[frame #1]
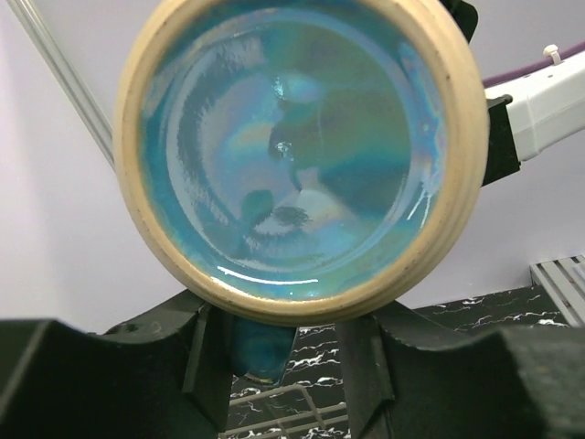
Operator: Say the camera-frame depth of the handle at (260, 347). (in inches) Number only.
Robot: 3.8
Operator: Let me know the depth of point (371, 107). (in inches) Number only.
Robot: 2.9
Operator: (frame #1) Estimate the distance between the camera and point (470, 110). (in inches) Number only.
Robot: 2.6
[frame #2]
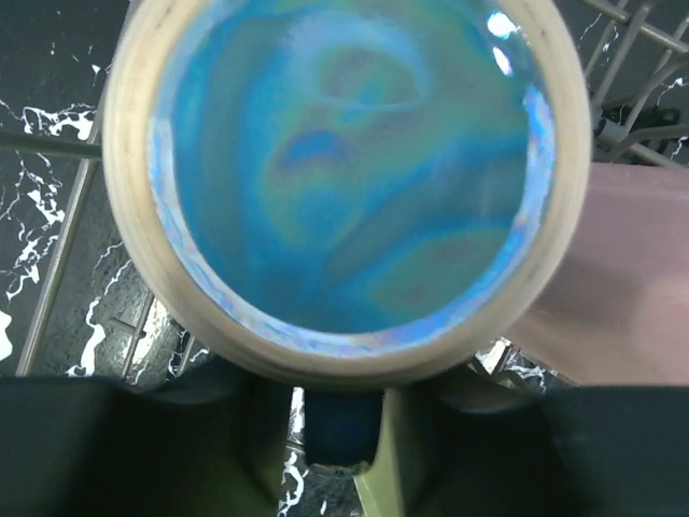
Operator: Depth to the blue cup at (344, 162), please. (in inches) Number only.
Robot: 3.0
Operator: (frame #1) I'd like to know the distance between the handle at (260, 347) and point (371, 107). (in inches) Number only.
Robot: 2.7
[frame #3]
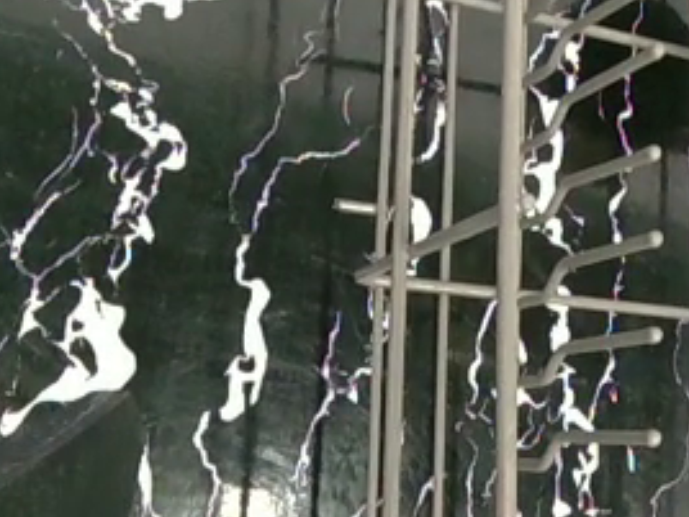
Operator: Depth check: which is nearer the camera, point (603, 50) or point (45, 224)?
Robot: point (45, 224)
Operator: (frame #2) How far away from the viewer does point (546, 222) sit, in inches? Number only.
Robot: 3.0
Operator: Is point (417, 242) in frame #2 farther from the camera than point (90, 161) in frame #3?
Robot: No.
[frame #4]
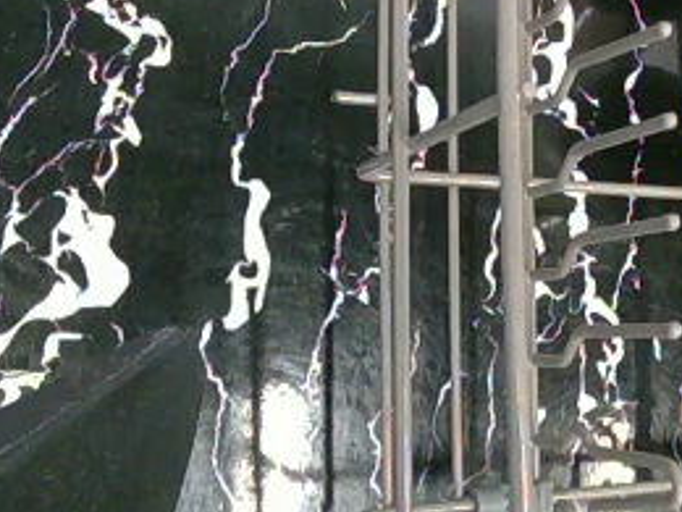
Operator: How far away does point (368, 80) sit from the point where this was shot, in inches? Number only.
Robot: 15.0
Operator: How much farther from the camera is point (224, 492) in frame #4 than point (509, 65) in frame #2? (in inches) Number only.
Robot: 11.1
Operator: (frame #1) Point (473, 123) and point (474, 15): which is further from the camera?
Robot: point (474, 15)
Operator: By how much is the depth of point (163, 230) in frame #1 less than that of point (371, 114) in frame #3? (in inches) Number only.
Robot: 12.5
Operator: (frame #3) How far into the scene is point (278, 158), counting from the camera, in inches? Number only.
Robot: 15.2
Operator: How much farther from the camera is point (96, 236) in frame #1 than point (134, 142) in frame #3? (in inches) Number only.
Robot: 12.2
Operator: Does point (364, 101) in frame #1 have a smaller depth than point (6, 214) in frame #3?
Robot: Yes.
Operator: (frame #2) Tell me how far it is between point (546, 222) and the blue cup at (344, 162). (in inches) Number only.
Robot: 1.5
